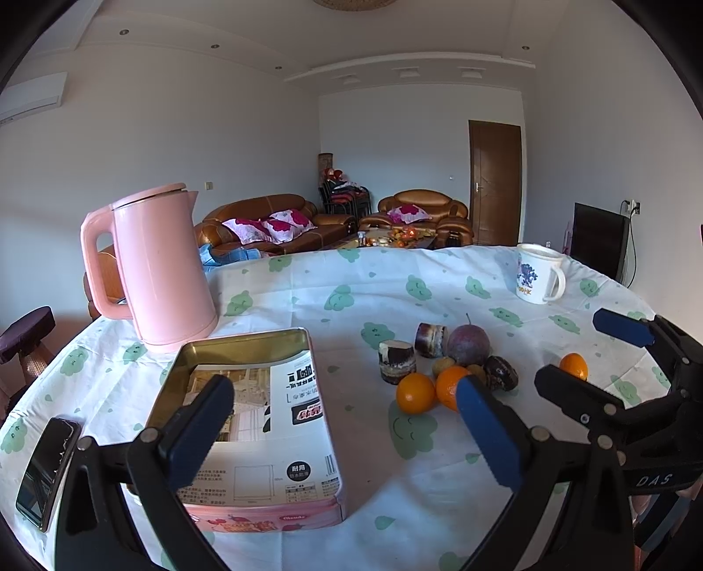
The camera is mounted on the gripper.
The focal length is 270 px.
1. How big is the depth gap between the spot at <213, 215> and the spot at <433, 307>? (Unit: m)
The spot at <213, 215> is 2.07 m farther back.
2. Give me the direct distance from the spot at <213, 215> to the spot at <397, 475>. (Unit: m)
approx 2.89 m
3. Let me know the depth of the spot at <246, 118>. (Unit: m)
The camera is 2.69 m from the spot at <246, 118>.
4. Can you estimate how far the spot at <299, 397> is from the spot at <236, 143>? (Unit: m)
Somewhere around 3.39 m.
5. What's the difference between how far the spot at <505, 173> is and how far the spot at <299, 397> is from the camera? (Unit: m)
Around 3.08 m deeper.
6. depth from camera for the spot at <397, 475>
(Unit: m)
0.17 m.
